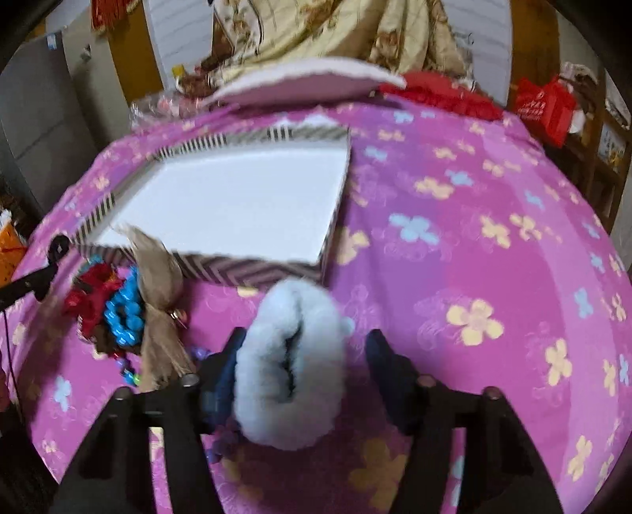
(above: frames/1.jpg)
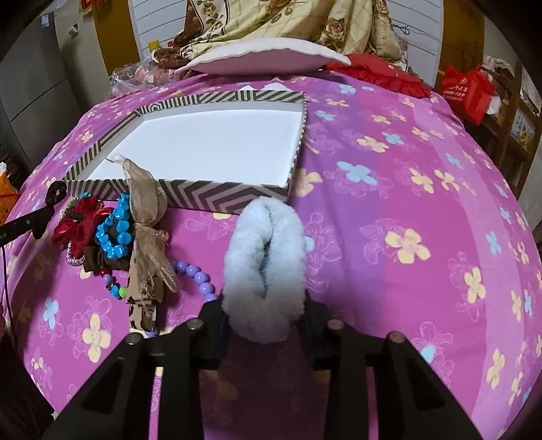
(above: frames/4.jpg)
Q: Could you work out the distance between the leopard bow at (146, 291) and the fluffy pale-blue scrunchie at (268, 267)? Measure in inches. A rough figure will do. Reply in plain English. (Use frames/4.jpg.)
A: 3 in or so.
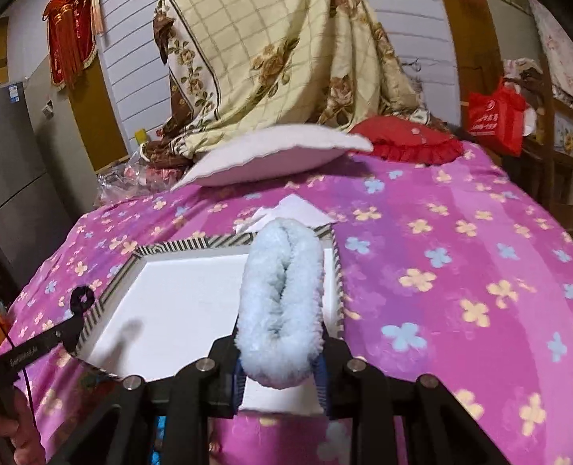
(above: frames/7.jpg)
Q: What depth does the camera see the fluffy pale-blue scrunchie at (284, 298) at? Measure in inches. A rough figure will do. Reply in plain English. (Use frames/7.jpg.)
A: It's 4 in away.
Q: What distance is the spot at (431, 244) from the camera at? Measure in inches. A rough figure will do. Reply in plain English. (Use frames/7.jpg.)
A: 12 in or so.
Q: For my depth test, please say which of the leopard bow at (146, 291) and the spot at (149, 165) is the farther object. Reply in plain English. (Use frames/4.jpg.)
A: Looks like the spot at (149, 165).
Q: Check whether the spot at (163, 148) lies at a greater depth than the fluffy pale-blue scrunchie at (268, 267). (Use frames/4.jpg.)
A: Yes.
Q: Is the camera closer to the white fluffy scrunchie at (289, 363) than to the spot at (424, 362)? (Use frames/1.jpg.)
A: Yes.
